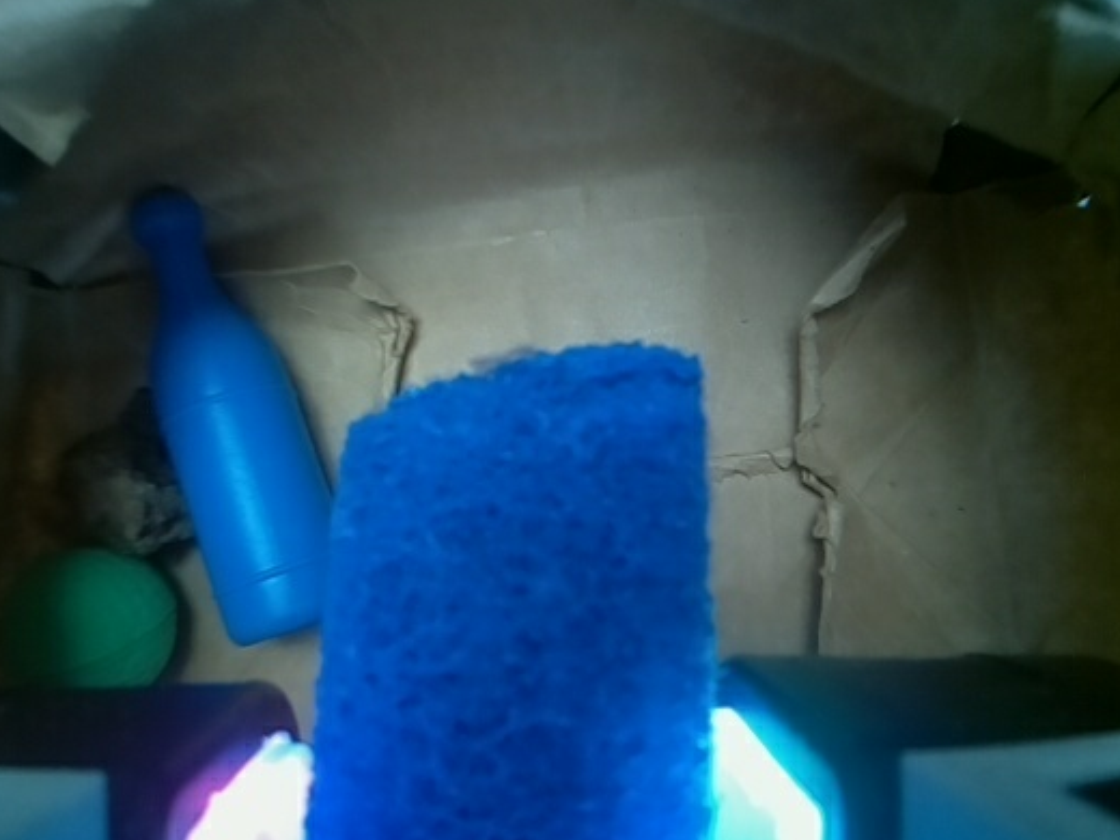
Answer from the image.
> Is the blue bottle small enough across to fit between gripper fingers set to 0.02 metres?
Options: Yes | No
No
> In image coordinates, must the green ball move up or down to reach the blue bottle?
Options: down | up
up
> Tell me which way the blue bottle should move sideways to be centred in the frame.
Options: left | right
right
